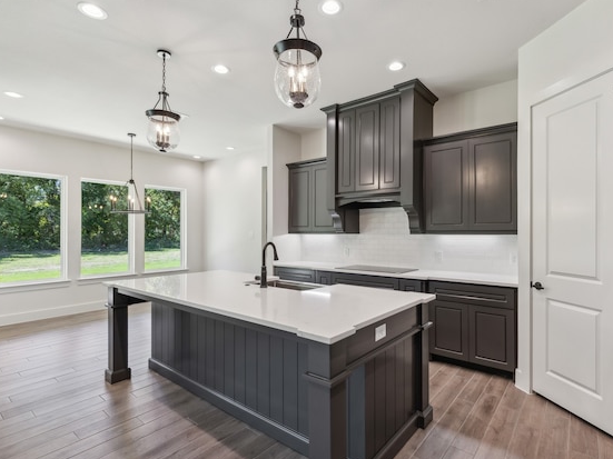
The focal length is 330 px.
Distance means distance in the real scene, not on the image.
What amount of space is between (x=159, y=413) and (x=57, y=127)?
4.69m

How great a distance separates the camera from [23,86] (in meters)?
3.73

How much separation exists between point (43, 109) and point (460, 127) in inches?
204

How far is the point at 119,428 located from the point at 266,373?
3.55 ft

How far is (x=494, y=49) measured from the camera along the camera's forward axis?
111 inches

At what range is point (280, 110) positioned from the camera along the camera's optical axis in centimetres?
444

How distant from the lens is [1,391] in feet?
9.69

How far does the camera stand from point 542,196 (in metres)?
2.52

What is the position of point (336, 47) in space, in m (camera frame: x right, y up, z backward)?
(0.26, 1.58, -2.86)

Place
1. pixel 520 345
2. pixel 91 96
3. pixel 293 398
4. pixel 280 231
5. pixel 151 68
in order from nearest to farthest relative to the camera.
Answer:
1. pixel 293 398
2. pixel 520 345
3. pixel 151 68
4. pixel 91 96
5. pixel 280 231

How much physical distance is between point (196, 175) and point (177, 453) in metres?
6.17

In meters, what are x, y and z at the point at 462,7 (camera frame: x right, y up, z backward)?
(1.11, 1.58, -2.31)

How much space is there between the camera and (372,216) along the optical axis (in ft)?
14.9

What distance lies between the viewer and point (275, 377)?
2.18 meters

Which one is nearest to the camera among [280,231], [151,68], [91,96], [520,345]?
[520,345]

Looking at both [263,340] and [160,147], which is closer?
[263,340]

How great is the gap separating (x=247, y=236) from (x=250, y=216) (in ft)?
1.31

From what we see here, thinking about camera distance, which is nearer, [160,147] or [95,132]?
[160,147]

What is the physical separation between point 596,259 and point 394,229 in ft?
7.56

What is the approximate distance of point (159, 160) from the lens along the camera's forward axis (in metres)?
6.77

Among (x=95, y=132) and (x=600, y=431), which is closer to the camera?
(x=600, y=431)

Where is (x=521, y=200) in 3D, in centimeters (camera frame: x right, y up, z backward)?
(179, 24, -268)

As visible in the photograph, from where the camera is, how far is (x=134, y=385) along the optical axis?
118 inches
